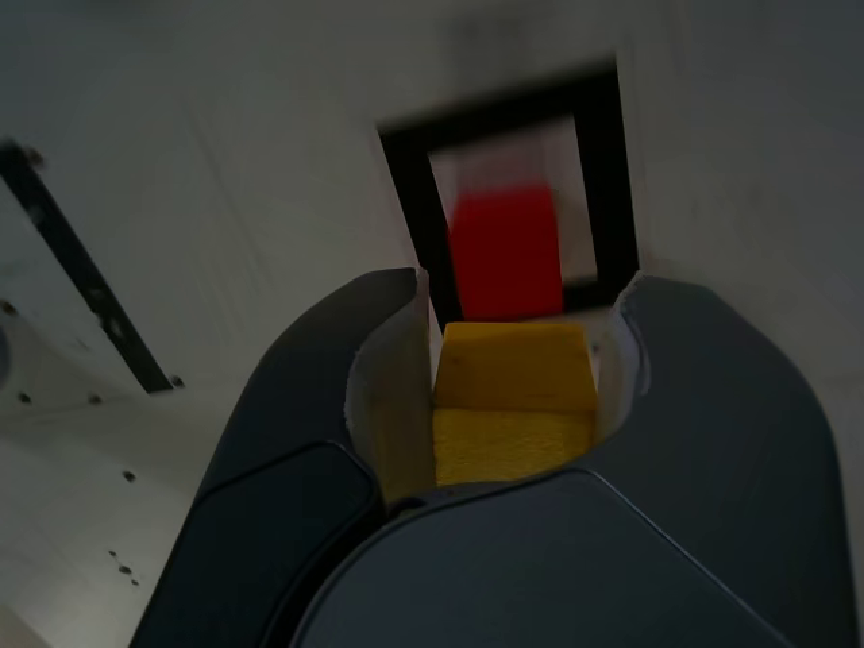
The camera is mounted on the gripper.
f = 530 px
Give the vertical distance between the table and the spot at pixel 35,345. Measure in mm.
0 millimeters
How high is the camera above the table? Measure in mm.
227 millimeters
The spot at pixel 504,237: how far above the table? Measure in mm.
42 millimeters
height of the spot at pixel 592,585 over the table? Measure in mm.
192 millimeters
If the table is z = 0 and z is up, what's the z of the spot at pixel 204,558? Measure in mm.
191 millimeters
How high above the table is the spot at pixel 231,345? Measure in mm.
0 millimeters
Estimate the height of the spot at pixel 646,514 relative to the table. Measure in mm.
184 millimeters
